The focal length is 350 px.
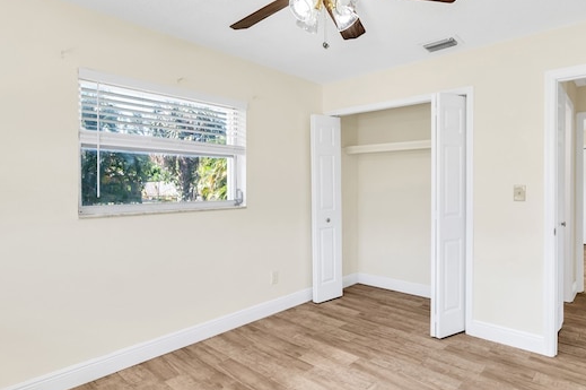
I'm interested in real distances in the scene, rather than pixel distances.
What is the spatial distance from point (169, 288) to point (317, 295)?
168 centimetres

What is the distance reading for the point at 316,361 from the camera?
8.79ft

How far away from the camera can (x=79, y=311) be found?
97.4 inches

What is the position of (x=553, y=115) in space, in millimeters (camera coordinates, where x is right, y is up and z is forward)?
(2015, 610, 2592)

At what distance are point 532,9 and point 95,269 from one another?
349cm

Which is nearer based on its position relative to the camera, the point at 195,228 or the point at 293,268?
the point at 195,228

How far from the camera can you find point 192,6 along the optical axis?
93.7 inches

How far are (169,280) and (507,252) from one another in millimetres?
2786

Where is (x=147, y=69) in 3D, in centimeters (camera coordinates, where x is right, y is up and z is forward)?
(-111, 96, 277)

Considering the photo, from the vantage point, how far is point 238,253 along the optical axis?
11.1 feet

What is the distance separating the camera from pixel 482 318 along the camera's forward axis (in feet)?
9.82

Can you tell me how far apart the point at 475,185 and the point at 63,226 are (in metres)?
3.18

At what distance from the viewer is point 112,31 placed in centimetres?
259

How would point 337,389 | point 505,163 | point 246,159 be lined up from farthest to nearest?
point 246,159 → point 505,163 → point 337,389

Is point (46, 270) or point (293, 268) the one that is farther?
point (293, 268)

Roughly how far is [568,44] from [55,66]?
143 inches

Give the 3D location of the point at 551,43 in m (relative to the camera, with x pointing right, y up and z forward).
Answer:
(2.01, 1.17, 2.59)

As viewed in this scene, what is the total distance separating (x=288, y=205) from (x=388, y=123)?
5.57 ft

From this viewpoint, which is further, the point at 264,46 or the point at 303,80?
the point at 303,80

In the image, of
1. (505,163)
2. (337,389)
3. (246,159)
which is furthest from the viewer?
(246,159)

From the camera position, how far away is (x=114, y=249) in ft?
8.59

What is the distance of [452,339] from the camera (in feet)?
9.73

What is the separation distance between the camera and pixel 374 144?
4.49 m
